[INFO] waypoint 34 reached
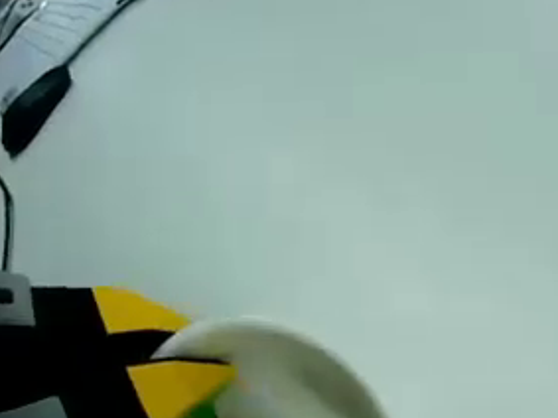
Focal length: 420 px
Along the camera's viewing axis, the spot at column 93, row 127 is 33.1 cm out.
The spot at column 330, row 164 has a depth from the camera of 22.1 cm.
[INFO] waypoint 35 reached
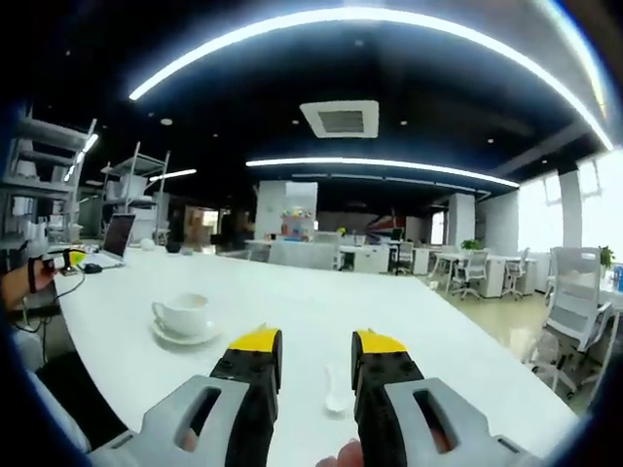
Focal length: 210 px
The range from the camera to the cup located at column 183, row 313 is 27.7 cm.
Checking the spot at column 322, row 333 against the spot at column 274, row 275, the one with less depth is the spot at column 322, row 333.
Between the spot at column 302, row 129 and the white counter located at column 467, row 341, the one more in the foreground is the white counter located at column 467, row 341.
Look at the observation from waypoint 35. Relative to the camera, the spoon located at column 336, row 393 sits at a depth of 22.0 cm.
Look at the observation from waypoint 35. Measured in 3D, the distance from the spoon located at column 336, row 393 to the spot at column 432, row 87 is 268.7 cm.
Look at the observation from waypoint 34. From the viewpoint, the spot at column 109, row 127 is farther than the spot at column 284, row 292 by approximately 12.4 cm.
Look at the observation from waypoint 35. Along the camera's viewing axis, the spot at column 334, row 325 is 45.9 cm out.
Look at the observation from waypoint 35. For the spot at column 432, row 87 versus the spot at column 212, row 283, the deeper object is the spot at column 432, row 87.
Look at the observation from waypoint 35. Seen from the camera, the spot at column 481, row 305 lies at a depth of 236.7 cm.
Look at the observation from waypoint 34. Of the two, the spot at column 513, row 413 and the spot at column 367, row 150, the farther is the spot at column 367, row 150.
